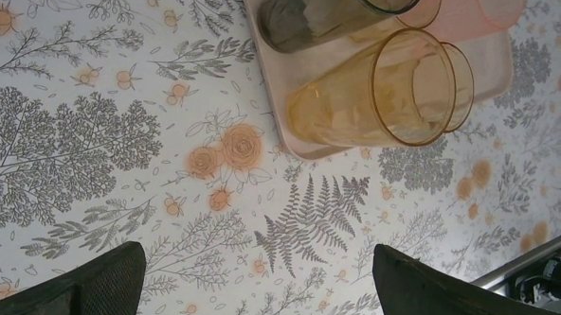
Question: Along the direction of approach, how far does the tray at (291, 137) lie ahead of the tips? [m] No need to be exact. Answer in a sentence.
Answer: It's 0.21 m.

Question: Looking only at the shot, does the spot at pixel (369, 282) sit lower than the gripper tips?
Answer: Yes.

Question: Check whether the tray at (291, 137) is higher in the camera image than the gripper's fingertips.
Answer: Yes.

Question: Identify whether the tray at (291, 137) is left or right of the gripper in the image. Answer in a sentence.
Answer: I'd say right.

